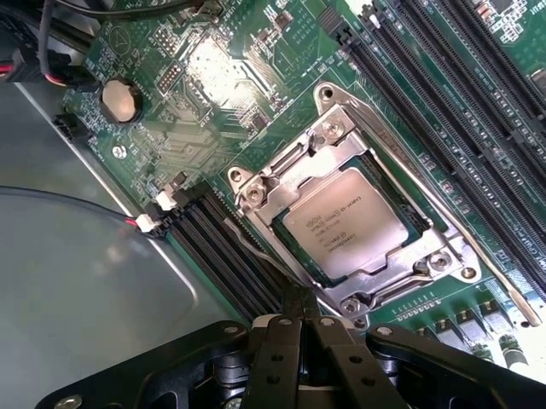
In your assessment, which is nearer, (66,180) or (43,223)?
(43,223)

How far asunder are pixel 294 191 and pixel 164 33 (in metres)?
0.093

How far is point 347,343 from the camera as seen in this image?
0.097 metres

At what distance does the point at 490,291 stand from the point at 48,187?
20.7 centimetres

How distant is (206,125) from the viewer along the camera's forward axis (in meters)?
0.159

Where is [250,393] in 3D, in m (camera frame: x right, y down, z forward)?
(-0.005, 0.040, 0.072)

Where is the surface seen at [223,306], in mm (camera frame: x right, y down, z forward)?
(-29, 57, 194)

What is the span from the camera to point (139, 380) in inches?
3.08

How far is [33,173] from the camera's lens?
16.1cm

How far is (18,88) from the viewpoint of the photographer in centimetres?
18.0

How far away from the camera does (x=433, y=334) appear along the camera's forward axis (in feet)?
0.501

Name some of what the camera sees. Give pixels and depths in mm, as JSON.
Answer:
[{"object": "chip", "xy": [346, 232], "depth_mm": 144}]

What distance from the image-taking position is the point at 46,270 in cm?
14.1

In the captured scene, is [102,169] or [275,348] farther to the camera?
[102,169]

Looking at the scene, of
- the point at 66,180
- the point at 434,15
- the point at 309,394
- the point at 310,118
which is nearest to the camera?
the point at 309,394

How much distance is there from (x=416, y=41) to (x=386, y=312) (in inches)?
4.60

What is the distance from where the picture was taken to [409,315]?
156mm

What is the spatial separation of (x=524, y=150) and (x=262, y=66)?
0.337 ft
